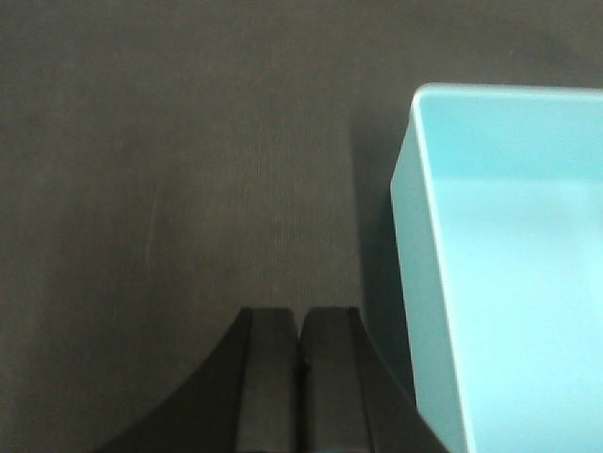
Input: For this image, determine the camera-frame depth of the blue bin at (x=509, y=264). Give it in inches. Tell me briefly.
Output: The blue bin at (x=509, y=264) sits 14.5 inches from the camera.
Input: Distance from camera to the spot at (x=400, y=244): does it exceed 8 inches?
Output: yes
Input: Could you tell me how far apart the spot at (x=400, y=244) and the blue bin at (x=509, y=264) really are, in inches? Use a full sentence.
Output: The 3D distance between the spot at (x=400, y=244) and the blue bin at (x=509, y=264) comes to 3.5 inches.
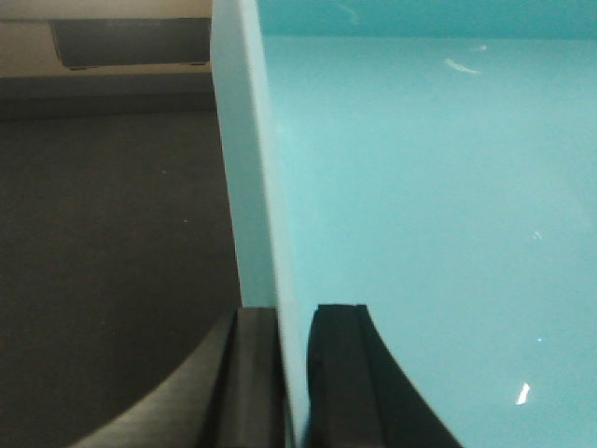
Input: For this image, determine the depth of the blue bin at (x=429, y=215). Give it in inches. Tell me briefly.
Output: The blue bin at (x=429, y=215) sits 8.9 inches from the camera.
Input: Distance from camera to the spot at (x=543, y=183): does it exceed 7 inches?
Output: yes
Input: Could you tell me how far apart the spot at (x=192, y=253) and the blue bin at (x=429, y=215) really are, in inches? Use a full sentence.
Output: The 3D distance between the spot at (x=192, y=253) and the blue bin at (x=429, y=215) comes to 18.4 inches.
